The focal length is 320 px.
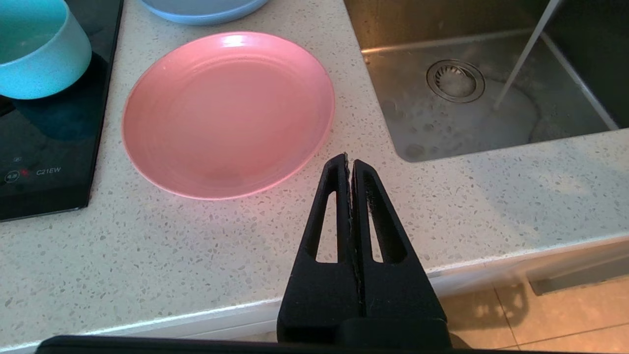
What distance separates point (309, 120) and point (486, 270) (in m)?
0.22

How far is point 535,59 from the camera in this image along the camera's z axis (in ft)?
2.04

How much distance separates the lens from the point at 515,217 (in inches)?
11.14

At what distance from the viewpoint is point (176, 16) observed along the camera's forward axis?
380 millimetres

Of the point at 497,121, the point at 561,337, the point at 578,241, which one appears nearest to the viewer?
the point at 578,241

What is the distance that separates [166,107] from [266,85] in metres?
0.11

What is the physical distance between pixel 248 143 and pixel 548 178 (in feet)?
0.96

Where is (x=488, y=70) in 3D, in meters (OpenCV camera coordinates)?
(0.339, -0.213, 0.614)

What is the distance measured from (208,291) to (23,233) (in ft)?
0.59

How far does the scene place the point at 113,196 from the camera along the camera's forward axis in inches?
11.79

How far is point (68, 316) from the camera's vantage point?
0.25 metres

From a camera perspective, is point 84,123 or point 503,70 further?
point 503,70

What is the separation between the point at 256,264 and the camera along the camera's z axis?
0.27 meters

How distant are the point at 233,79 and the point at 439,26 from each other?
46.3cm

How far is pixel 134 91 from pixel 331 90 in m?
0.20

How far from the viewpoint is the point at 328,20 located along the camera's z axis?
40.4 cm

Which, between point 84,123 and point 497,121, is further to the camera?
point 497,121

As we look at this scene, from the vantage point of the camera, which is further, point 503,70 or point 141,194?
point 503,70

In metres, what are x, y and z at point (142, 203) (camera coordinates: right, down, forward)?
(-0.160, 0.022, 0.296)

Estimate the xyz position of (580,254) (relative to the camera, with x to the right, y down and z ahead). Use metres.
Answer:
(0.254, 0.072, 0.299)

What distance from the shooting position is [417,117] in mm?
566

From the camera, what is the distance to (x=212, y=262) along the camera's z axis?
270 millimetres

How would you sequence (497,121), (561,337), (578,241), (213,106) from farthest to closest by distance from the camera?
1. (561,337)
2. (497,121)
3. (213,106)
4. (578,241)
